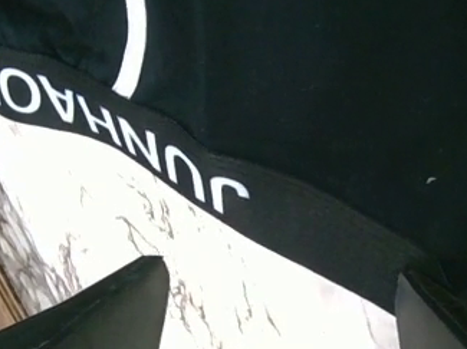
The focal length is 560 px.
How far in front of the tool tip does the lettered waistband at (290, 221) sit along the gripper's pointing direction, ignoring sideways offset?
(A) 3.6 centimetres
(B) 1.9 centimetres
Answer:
(B) 1.9 centimetres
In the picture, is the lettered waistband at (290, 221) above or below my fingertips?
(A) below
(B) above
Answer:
(B) above
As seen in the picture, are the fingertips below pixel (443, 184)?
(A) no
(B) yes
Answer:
(B) yes
